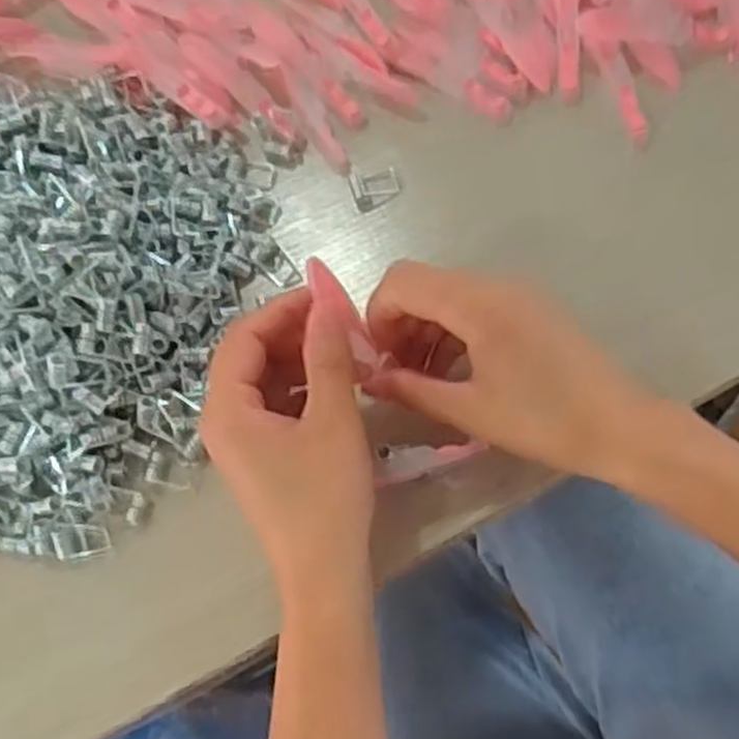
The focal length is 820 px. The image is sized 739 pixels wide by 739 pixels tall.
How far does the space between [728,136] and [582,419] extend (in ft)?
0.620

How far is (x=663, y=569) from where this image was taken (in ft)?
1.279

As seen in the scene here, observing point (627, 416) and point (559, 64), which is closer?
point (627, 416)

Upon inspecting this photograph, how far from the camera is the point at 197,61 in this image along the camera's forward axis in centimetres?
45.2

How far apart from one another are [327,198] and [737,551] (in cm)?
25.7

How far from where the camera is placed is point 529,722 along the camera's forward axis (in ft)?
1.829

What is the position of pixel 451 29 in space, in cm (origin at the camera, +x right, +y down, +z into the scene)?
(4.5, -16.6, 44.0)

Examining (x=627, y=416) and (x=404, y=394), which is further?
(x=404, y=394)

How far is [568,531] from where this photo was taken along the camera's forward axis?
0.394 metres

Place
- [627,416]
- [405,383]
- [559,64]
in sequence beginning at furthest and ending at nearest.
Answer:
[559,64] → [405,383] → [627,416]

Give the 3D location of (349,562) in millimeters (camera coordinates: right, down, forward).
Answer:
(-7, 75, 314)

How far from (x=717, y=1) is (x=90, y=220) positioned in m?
0.318

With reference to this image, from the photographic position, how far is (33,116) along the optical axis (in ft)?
1.464

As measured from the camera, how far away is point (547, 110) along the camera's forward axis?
422 millimetres

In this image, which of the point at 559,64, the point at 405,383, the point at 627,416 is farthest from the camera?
the point at 559,64

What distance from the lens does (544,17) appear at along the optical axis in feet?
1.419

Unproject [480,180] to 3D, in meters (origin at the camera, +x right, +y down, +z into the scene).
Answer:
(0.057, -0.090, 0.418)

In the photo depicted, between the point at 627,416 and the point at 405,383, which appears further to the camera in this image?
the point at 405,383

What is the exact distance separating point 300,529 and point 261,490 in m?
0.021

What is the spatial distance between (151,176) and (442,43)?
6.14 inches

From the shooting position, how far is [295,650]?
0.312m

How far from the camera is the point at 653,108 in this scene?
1.351ft

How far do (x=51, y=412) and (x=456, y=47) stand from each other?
0.260 metres
